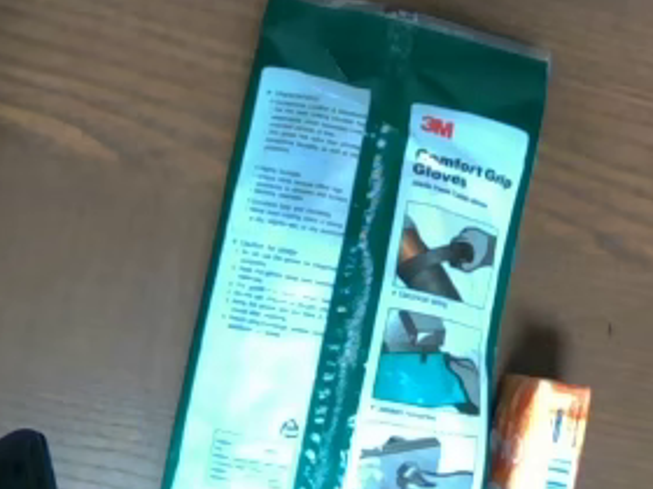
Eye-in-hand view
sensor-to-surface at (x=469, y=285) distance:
335 millimetres.
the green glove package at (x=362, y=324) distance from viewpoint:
321 millimetres.
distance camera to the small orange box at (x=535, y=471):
318 millimetres.
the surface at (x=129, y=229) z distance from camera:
367 millimetres.
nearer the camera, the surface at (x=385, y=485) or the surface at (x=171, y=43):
The surface at (x=385, y=485).
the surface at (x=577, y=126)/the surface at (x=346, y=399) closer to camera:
The surface at (x=346, y=399).
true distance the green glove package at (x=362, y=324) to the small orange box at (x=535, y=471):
95 millimetres.
